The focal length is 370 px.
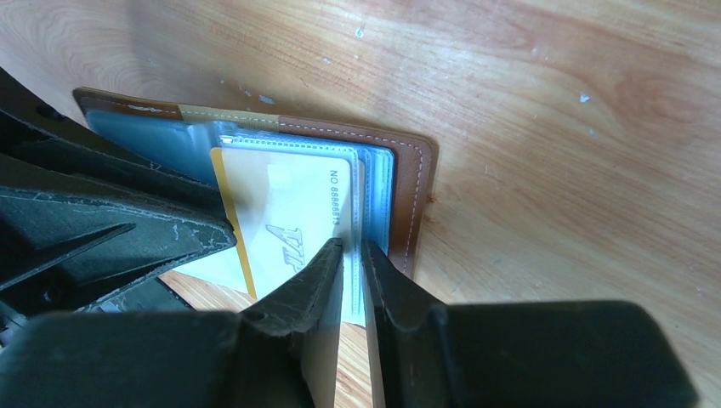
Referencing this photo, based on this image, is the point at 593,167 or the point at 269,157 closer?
the point at 593,167

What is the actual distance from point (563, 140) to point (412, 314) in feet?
0.217

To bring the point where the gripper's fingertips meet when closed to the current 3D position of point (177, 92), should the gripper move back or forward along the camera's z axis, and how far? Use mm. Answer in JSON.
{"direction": "forward", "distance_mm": 35}

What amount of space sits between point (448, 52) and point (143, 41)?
0.159 m

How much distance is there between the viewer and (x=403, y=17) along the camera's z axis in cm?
10.8

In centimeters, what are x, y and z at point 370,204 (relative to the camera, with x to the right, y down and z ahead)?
(0.5, 0.1, 13.9)

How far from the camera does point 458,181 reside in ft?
0.399

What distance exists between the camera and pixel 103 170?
137 mm

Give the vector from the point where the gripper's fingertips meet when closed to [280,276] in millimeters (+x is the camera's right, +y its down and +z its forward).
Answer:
(-30, 17, 22)

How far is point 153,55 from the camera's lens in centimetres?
18.2

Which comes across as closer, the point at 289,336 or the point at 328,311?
the point at 289,336

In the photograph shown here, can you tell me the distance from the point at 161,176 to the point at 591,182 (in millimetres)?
148

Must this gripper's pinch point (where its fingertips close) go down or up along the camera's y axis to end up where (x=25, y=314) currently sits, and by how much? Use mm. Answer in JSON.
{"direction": "down", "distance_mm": 23}

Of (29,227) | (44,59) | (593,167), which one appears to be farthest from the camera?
(44,59)

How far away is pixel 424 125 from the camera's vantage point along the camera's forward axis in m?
0.119

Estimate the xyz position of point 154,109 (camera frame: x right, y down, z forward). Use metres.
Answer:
(-0.083, -0.038, 0.149)

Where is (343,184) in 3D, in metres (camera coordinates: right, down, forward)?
(-0.005, -0.007, 0.136)

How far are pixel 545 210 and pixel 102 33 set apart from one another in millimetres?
236

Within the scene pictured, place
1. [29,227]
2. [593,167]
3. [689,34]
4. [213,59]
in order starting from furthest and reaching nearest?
[213,59], [29,227], [593,167], [689,34]

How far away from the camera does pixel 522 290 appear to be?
12.6 centimetres

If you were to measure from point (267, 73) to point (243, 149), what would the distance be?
0.108 feet

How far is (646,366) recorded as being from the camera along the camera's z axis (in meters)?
0.030

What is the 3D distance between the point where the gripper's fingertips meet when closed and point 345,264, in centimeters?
1.0

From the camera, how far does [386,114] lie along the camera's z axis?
4.93 inches

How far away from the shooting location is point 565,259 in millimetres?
113

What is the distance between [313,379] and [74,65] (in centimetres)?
27.0

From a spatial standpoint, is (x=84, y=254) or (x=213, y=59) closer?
(x=84, y=254)
